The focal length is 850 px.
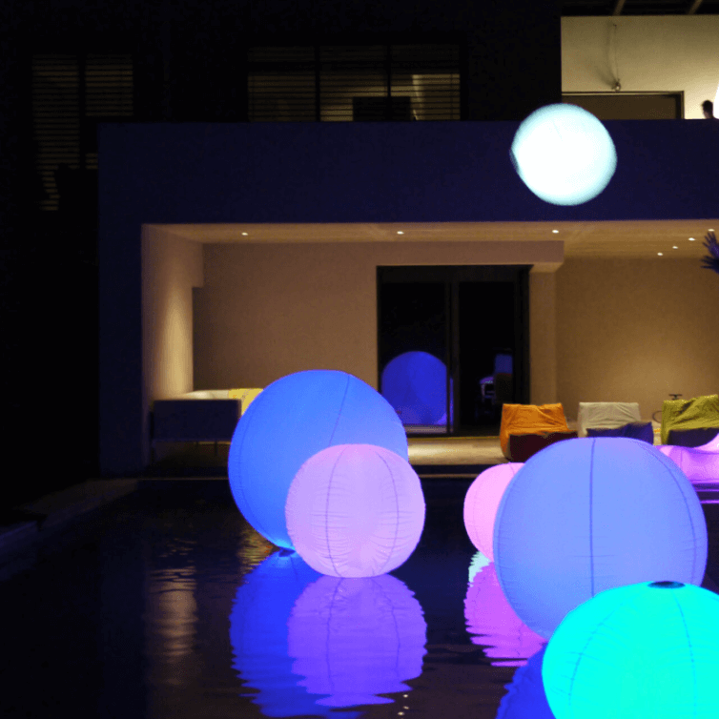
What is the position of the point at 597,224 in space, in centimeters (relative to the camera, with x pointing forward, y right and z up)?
(966, 270, 153)

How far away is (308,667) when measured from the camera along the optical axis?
3.56m

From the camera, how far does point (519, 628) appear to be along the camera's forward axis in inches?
160

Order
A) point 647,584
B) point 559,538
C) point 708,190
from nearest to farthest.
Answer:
point 647,584 < point 559,538 < point 708,190

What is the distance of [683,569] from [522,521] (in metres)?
0.62

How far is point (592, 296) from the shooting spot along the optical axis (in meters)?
14.0

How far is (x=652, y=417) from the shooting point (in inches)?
496

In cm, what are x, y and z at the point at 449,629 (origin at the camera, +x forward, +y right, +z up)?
(405, 43, -128)

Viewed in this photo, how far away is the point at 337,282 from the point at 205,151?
3.51 m

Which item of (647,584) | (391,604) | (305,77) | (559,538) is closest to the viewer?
(647,584)

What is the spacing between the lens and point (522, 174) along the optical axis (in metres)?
6.93

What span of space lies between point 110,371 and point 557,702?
24.9 feet

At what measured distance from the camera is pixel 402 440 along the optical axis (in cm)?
567

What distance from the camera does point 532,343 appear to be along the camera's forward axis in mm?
12921

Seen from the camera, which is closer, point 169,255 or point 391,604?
point 391,604

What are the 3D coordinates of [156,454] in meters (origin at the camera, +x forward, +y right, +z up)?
(9.74, -2.31, -1.08)

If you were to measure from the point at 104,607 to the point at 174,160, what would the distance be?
238 inches

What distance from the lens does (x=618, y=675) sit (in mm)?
2384

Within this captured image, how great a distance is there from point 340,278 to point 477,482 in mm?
7657

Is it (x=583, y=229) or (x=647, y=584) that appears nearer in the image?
(x=647, y=584)

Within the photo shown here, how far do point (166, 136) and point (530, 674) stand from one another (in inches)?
299

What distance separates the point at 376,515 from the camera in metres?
4.53
